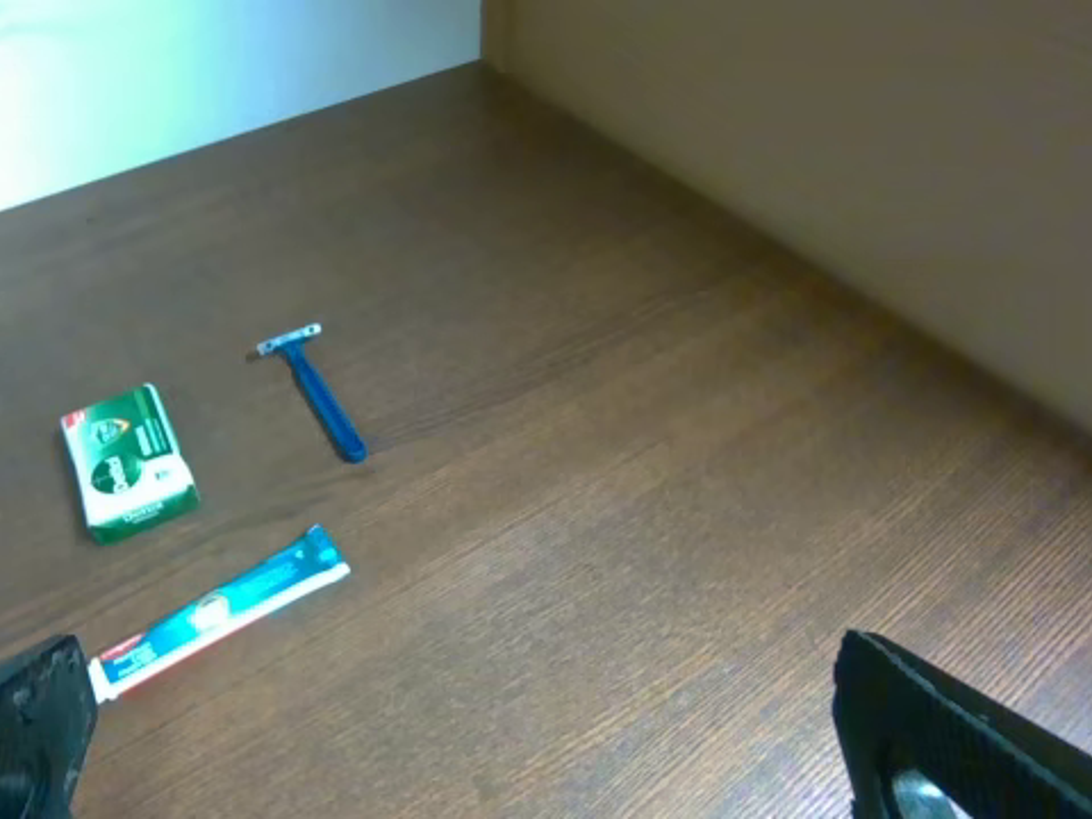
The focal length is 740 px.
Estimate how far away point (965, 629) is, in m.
0.365
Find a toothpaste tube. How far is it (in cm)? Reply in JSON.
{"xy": [305, 567], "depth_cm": 38.4}
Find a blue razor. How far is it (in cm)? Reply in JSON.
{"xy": [285, 342], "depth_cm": 50.1}
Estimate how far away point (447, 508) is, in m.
0.418
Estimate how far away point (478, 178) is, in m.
0.647
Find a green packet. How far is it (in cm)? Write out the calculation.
Location: (135, 478)
Edges: (78, 482), (176, 446)
Span in pixels = √((176 - 78)² + (482 - 446)²) = 104 px
Physical span ≈ 5.5 cm
Depth = focal length · physical span / span in pixels = 740 · 5.5 / 104 = 39.1 cm
